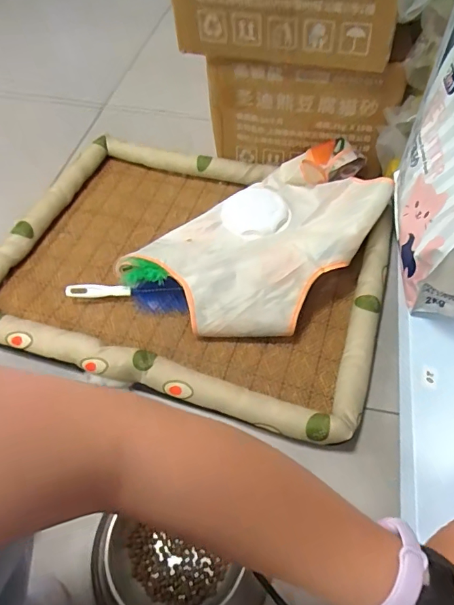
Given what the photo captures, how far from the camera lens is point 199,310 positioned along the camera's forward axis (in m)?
0.63

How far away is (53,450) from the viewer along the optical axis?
0.20 meters

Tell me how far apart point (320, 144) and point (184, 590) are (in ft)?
2.23

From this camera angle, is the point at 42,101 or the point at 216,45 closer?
the point at 216,45

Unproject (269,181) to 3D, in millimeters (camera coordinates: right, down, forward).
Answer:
(75, -211, 750)

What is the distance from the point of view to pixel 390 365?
61.6cm

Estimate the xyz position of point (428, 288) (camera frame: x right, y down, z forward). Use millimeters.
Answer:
(256, -18, 533)

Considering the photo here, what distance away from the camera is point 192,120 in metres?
0.93

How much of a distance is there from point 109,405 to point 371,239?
56.9cm

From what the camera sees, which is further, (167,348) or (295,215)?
(295,215)

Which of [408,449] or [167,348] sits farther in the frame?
[167,348]

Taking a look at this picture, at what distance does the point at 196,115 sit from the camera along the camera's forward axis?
0.92 meters

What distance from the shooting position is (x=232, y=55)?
65.0 cm

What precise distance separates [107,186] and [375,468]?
2.173 feet

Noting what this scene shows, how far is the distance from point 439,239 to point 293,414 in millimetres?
272

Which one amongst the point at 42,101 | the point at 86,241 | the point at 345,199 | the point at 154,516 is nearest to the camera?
the point at 154,516

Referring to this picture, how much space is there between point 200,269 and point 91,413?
0.45 m

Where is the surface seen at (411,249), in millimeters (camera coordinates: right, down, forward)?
(227, -66, 516)

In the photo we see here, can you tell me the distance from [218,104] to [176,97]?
0.748 feet

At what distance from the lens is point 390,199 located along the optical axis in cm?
66.9

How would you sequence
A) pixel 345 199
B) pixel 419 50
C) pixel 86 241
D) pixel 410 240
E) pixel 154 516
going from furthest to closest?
pixel 86 241
pixel 345 199
pixel 419 50
pixel 410 240
pixel 154 516

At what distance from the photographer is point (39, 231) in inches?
30.71

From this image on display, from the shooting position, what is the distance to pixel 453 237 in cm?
43.1
